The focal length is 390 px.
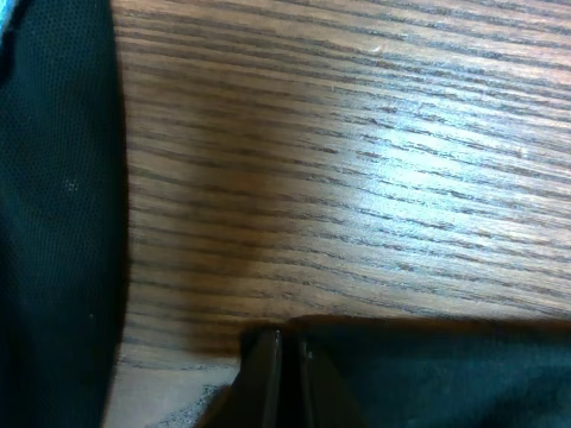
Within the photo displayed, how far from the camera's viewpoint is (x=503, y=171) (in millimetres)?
93

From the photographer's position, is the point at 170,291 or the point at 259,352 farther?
the point at 170,291

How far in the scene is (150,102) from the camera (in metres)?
0.096

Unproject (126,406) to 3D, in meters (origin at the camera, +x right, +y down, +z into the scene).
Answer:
(-0.043, 0.052, 0.105)

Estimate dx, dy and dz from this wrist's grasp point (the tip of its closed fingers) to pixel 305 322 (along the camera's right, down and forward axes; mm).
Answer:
(4, -6, 5)

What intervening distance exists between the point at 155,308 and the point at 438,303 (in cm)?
7.3

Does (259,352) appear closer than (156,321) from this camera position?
Yes

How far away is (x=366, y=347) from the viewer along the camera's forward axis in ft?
0.325

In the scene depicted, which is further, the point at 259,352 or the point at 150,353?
the point at 150,353

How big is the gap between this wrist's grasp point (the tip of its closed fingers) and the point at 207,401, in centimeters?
2.9

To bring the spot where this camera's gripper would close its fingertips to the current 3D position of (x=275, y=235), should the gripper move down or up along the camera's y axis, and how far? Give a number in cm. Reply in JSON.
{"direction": "up", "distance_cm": 2.9}

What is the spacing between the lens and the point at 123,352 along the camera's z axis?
10.4 cm

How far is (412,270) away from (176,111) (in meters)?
0.071

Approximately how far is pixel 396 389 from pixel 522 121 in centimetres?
7.5

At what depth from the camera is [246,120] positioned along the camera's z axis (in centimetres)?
9.5

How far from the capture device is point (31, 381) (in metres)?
0.092

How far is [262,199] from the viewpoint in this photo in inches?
3.82

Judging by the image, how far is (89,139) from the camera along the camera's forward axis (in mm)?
91

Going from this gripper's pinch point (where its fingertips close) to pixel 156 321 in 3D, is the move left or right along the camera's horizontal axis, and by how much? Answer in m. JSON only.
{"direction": "left", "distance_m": 0.035}

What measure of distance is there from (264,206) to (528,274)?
69 millimetres

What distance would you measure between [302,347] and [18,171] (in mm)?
74

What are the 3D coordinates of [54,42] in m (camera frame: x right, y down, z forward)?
(-0.051, -0.038, 0.086)

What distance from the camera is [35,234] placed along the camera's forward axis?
89 mm

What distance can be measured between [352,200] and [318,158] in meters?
0.013

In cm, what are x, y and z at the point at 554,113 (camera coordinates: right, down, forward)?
(6.5, -2.4, 9.1)
